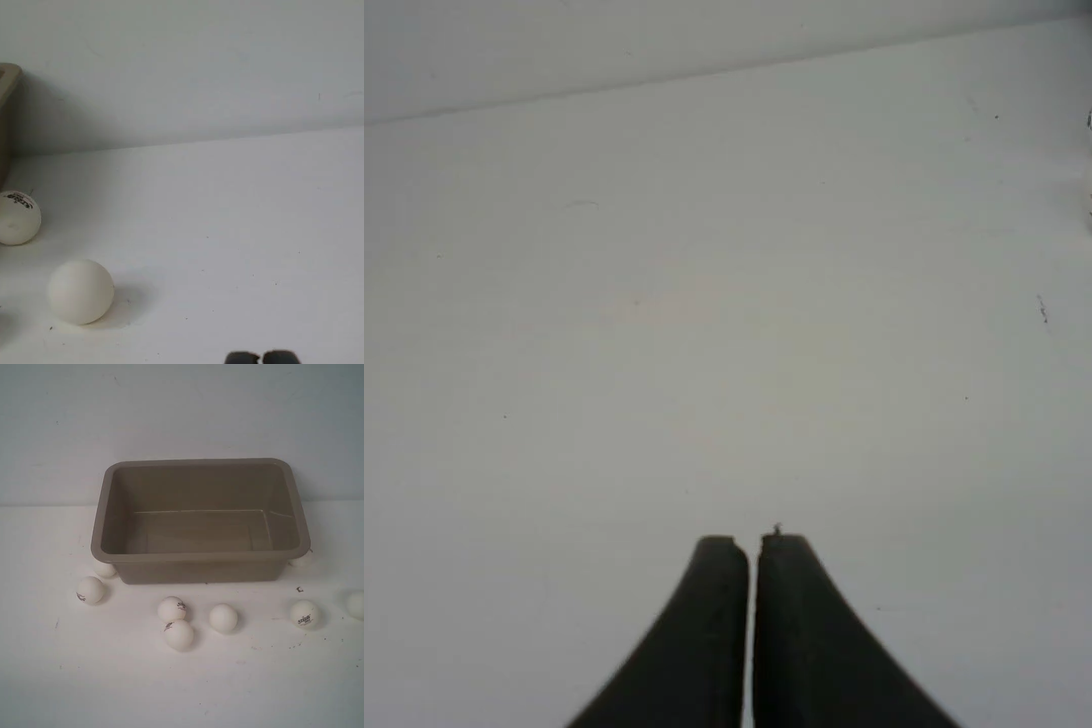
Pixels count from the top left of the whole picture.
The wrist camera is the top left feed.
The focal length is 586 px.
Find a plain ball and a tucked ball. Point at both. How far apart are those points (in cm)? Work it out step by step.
Plain ball: pixel (81, 291), depth ~ 34.4 cm
Tucked ball: pixel (11, 218), depth ~ 41.7 cm
Difference in the image plane ~ 8.3 cm
Depth difference = 41.7 - 34.4 = 7.3 cm
Distance = sqrt(difference in the image plane**2 + depth difference**2) = sqrt(8.3**2 + 7.3**2) = 11.1 cm
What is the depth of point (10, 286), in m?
0.399
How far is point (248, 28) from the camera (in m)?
0.533
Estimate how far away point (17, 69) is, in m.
0.517
